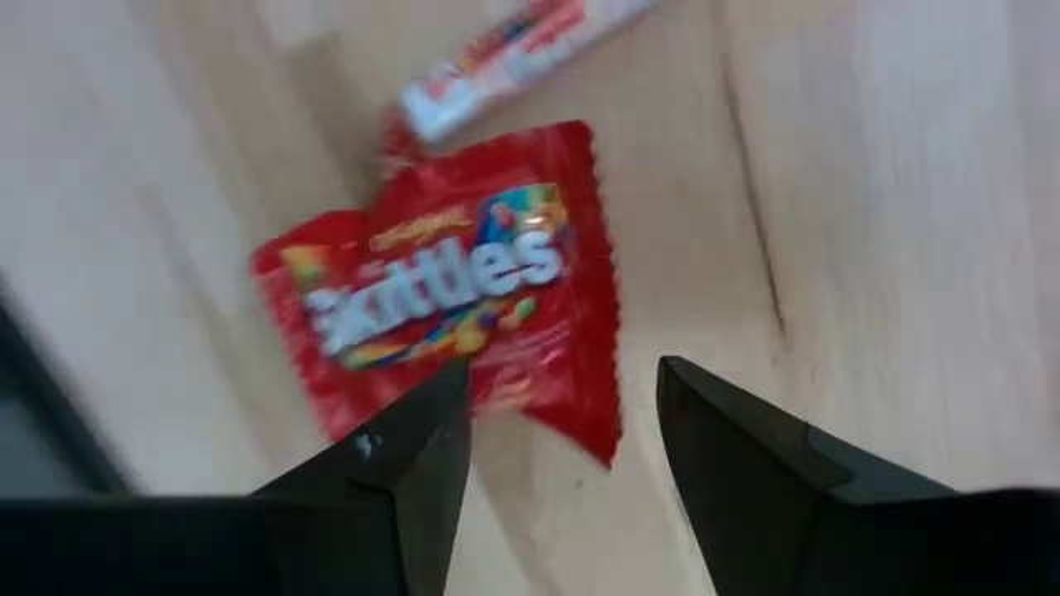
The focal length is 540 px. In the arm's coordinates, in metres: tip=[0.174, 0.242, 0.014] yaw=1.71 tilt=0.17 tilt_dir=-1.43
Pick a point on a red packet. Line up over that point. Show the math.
Red packet: at (448, 315)
Where the gripper would land: (582, 361)
Error right in the picture ≈ -0.029 m
Error up in the picture ≈ 0.011 m
Picture right, in the arm's axes = (cos(yaw), sin(yaw)) = (cos(1.71), sin(1.71)) = (-0.139, 0.990)
Picture up, in the arm's axes = (-sin(yaw), cos(yaw)) = (-0.990, -0.139)
Move = error right × picture right + error up × picture up = -0.029 × (-0.139, 0.990) + 0.011 × (-0.990, -0.139) = (-0.007, -0.030) m
Goal = tip + move = (0.174, 0.242) + (-0.007, -0.030) = (0.167, 0.212) m
Distance to move = √((-0.007)² + (-0.030)²) = 0.031 m
Lined up to begin with (within 0.02 m)? 0.031 ≥ 0.02, so no
